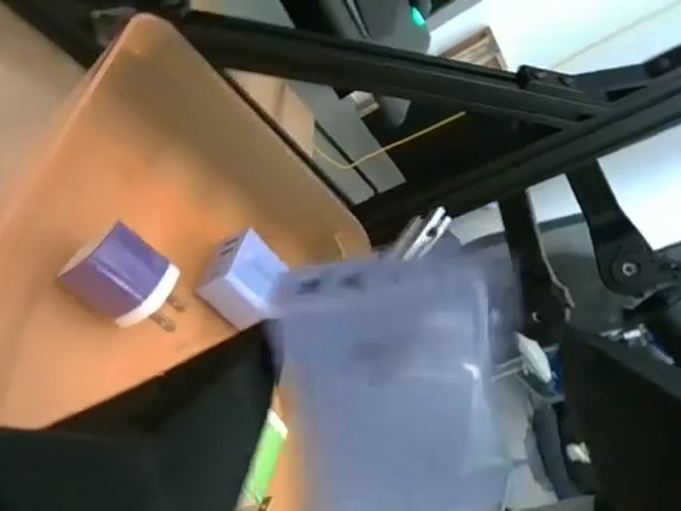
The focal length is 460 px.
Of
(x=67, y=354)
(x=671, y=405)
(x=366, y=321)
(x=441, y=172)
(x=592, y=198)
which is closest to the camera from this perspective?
(x=671, y=405)

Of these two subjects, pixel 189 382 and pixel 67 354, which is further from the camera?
pixel 67 354

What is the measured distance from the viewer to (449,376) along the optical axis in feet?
0.339

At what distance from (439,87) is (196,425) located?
0.775 ft

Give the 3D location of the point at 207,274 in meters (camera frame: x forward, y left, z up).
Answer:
(0.264, 0.074, -0.011)

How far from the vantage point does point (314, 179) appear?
28.4cm

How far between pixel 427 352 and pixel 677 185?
3.019m

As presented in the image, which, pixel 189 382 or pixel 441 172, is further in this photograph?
pixel 441 172

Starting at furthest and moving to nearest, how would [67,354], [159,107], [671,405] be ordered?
[159,107] → [67,354] → [671,405]

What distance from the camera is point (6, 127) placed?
0.684 ft

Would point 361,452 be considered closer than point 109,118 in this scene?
Yes

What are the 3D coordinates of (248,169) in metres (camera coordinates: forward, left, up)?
(0.281, 0.054, 0.051)

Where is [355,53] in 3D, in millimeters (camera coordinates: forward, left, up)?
(250, -9, 110)

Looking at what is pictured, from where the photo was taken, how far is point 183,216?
10.84 inches

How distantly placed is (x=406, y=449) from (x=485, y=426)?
20 mm

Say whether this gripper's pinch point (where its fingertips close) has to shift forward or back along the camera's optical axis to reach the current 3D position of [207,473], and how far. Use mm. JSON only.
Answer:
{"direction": "back", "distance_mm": 35}

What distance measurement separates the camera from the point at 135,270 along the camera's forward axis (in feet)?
0.626

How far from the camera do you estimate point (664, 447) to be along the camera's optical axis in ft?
0.216

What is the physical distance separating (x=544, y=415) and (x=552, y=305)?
2215mm

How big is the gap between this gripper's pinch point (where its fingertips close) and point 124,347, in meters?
0.157

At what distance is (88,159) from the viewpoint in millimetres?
234

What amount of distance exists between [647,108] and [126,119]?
30.2 centimetres

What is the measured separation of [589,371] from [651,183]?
298.0 centimetres

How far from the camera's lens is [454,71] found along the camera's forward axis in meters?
0.258

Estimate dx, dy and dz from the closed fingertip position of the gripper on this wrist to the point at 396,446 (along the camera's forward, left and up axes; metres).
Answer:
(0.000, 0.004, -0.026)

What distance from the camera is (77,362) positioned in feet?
0.635

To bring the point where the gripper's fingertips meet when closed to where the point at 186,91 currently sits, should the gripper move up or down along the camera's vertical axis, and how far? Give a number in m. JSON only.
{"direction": "up", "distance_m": 0.103}
